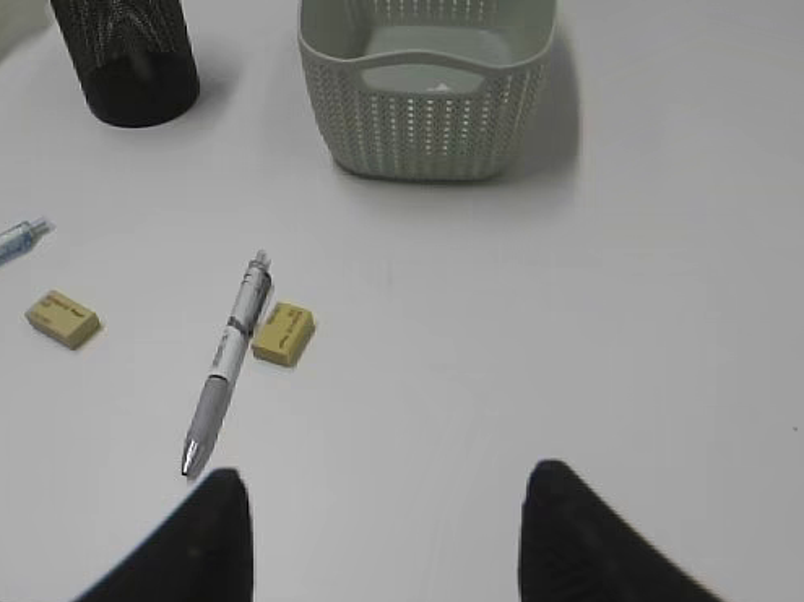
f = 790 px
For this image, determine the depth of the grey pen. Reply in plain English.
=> It's roughly 40.4cm from the lens.
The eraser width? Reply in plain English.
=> Close to 2.6cm.
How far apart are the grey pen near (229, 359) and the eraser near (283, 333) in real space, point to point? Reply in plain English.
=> approx 3.0cm
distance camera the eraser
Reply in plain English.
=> Maybe 41.1cm.
